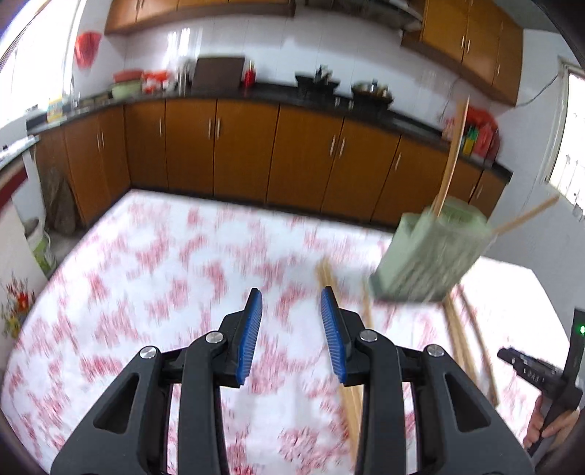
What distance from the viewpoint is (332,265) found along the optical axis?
1.013ft

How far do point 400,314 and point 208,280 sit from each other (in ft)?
0.809

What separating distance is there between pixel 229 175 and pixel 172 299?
125.8cm

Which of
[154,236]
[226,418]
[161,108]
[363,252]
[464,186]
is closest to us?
[226,418]

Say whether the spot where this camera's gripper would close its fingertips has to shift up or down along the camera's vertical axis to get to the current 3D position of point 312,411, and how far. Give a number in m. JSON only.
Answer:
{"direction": "down", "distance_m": 0.120}

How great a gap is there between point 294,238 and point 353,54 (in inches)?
67.20

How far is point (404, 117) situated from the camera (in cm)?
148.5

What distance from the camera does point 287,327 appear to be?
0.737 ft

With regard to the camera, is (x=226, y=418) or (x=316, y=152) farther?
(x=316, y=152)

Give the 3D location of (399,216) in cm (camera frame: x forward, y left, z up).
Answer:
(146.7, -76.6, 15.1)

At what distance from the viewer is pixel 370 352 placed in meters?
0.069

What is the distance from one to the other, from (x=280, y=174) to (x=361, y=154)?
1.648 ft

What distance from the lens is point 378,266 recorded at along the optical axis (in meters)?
0.282

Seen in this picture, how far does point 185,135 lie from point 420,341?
1477 millimetres

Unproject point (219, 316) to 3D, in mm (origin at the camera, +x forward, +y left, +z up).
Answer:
(219, 76, -83)

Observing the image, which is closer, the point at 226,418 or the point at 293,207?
the point at 226,418

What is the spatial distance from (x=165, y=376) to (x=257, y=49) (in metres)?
1.908

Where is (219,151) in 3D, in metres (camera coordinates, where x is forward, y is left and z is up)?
(1.255, 0.442, 0.526)

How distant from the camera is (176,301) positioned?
0.220m

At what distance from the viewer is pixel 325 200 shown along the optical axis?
143.7cm

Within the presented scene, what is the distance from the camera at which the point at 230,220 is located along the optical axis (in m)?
0.342

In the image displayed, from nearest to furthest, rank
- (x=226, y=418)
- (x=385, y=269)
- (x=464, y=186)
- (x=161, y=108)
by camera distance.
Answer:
(x=226, y=418) < (x=385, y=269) < (x=161, y=108) < (x=464, y=186)

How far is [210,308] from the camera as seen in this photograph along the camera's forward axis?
224 millimetres

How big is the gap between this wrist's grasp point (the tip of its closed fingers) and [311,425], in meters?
0.131

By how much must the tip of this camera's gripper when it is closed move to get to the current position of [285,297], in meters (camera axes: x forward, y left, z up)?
(0.126, 0.007, -0.035)

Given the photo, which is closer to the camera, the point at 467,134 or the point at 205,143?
the point at 205,143

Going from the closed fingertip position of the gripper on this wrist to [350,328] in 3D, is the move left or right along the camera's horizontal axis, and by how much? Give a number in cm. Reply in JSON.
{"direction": "right", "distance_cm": 2.4}
